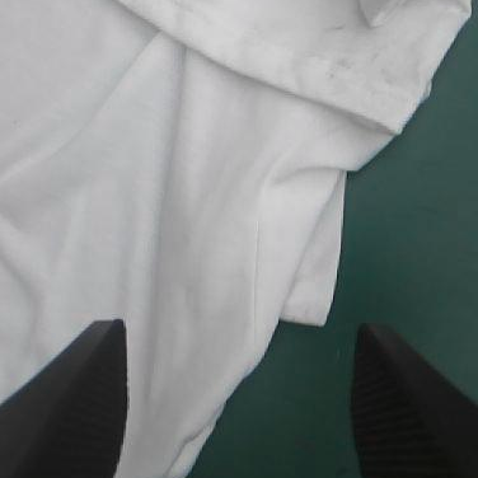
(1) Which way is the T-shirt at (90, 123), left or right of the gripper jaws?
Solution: Going by the photo, left.
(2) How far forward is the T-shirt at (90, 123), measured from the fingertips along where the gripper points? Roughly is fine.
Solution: 0.20 m along the approach axis.
